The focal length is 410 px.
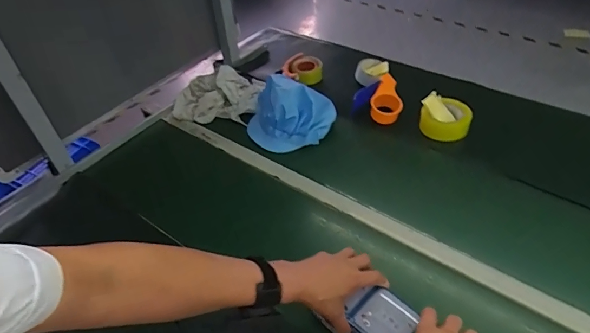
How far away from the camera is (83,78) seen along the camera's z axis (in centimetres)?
115.3

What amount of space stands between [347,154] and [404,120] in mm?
185

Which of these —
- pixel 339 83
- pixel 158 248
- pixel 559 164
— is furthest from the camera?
pixel 339 83

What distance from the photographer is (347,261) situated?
0.609 m

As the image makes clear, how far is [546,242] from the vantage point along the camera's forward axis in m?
1.016

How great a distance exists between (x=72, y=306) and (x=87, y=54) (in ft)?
2.787

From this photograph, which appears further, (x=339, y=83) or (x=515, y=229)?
(x=339, y=83)

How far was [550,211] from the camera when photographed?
3.330 ft

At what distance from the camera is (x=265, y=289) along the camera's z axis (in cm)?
49.8

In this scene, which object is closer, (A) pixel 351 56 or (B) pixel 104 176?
(B) pixel 104 176

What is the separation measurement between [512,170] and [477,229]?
7.03 inches

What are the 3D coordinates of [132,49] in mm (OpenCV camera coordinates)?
(-410, -296, 1030)

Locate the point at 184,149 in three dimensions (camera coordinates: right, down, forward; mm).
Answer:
(-295, -44, 1094)

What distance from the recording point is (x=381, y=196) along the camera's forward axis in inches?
43.85

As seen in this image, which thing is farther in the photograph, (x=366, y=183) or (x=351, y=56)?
(x=351, y=56)

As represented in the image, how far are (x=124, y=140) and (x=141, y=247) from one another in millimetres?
799

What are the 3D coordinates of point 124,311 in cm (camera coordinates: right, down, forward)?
(-16.6, 14.1, 39.8)

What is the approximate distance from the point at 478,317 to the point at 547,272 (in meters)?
0.415

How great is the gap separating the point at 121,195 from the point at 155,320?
713 millimetres

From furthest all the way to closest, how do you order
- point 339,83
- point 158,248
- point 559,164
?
point 339,83 → point 559,164 → point 158,248

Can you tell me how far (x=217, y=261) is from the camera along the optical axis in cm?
47.7

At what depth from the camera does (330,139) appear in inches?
42.40

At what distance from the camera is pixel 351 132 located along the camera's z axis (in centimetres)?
109.0
